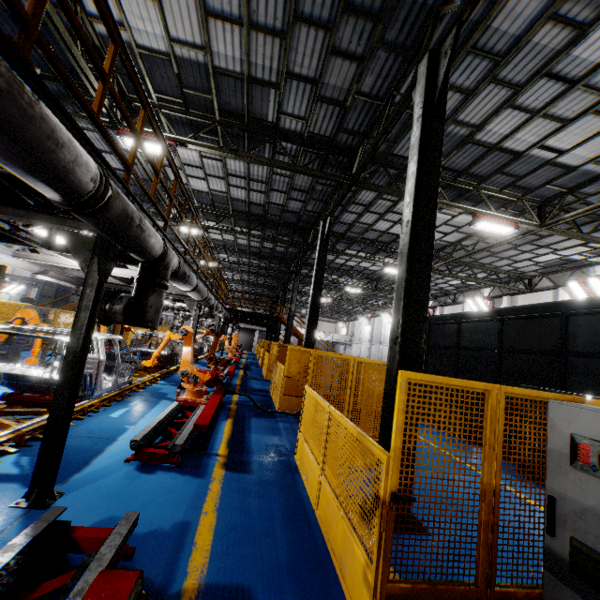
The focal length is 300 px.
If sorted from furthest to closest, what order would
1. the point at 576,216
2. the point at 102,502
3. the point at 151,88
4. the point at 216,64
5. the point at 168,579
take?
the point at 576,216 → the point at 151,88 → the point at 216,64 → the point at 102,502 → the point at 168,579

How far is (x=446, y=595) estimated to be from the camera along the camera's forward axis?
2564mm

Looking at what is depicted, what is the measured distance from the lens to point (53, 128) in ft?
6.67

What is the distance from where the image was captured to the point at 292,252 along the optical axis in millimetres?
22969

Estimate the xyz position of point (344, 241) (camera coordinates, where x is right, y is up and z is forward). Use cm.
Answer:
(282, 372, 1903)

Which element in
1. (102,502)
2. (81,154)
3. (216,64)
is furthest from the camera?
(216,64)

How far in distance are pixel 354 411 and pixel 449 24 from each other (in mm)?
7626

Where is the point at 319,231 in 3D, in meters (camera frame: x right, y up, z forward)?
(0.95, 3.42, 14.90)

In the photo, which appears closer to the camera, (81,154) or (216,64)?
(81,154)

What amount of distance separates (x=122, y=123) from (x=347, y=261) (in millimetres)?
16588

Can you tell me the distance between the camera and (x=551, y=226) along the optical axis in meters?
11.1

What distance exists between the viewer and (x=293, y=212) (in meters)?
15.9

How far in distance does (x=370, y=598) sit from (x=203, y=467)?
141 inches

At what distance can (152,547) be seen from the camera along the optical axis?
125 inches

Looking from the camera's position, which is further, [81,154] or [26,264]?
[26,264]

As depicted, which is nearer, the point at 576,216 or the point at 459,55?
the point at 459,55

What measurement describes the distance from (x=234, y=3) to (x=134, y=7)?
240cm

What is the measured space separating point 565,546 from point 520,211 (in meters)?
13.6

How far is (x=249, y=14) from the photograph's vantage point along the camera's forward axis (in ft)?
21.4

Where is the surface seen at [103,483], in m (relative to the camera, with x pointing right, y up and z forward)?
(-2.79, -2.60, 4.26)

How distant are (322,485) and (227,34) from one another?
9493mm

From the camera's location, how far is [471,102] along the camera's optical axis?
7.82 m

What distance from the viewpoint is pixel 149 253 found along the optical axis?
4301mm
